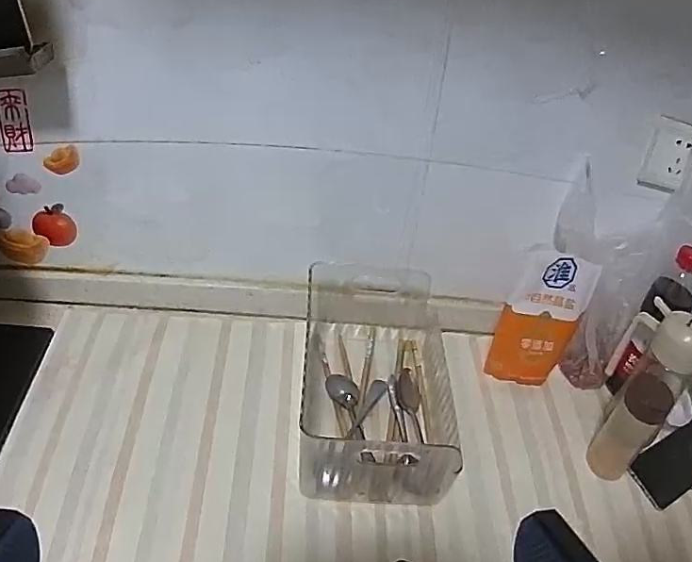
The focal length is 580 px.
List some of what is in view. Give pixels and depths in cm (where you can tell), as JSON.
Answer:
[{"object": "clear ribbed bin", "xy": [380, 474]}, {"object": "utensils", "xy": [378, 401], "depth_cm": 64.5}, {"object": "striped tabletop", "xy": [156, 460], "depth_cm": 54.3}]

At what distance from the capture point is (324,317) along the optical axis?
0.73 metres

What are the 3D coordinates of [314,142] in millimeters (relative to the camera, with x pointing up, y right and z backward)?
(148, -31, -607)

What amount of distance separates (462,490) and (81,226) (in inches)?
21.30

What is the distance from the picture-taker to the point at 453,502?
0.55 meters

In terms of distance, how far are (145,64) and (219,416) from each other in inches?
15.10

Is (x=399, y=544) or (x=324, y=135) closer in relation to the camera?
(x=399, y=544)

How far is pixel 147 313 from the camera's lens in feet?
2.35

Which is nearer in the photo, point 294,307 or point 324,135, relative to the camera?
point 324,135

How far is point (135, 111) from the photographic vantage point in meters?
0.57

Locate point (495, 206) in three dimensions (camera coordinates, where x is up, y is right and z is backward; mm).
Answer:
(87, 174, -655)

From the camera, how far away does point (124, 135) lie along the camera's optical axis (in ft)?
1.94

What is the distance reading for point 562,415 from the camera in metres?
0.67

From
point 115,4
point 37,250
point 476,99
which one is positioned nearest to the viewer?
point 115,4

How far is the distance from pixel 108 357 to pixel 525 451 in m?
0.50

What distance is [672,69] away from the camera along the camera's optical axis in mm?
542

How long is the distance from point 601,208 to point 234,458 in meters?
0.51

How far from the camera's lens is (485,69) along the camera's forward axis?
1.826ft
